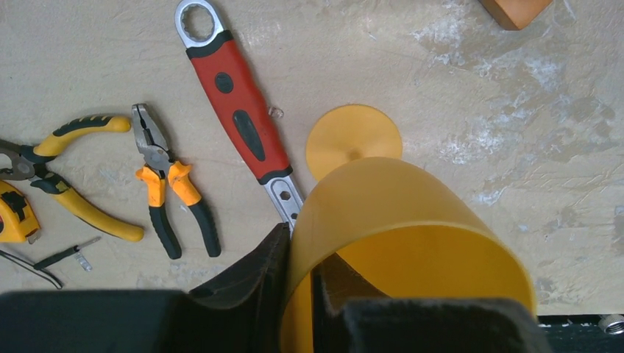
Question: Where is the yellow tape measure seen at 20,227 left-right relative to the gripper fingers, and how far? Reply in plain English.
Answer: 251 mm to the left.

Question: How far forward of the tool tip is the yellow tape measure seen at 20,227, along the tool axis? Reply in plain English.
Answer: Something like 71 mm.

